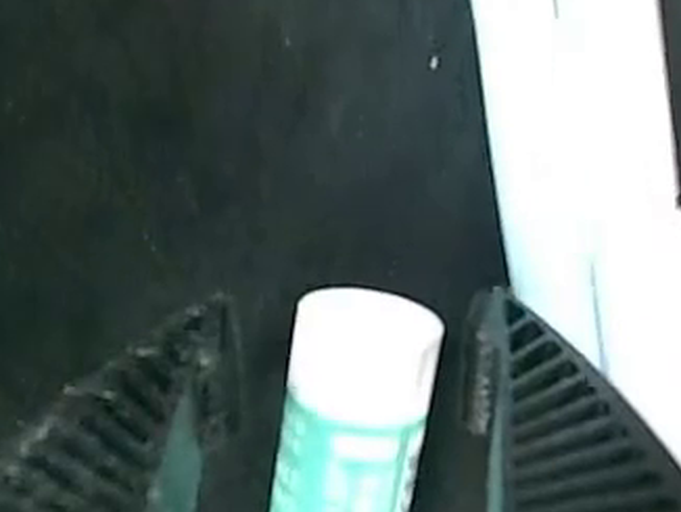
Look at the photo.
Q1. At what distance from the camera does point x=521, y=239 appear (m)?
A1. 0.134 m

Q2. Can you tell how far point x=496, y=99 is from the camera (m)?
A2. 0.131 m

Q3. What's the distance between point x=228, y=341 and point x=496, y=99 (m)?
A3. 0.050 m

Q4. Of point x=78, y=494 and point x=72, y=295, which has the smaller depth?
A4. point x=78, y=494

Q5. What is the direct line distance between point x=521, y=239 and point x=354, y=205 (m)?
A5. 0.024 m

